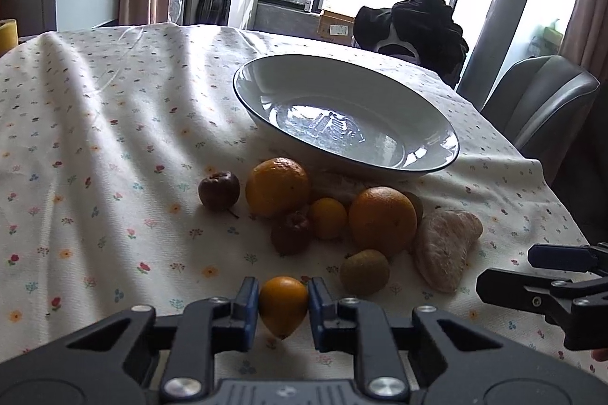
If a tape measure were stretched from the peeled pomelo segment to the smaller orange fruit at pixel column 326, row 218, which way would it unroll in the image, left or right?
left

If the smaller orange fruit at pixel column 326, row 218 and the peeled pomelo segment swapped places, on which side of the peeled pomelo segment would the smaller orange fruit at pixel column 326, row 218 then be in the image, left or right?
right

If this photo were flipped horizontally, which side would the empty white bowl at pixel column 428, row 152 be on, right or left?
left

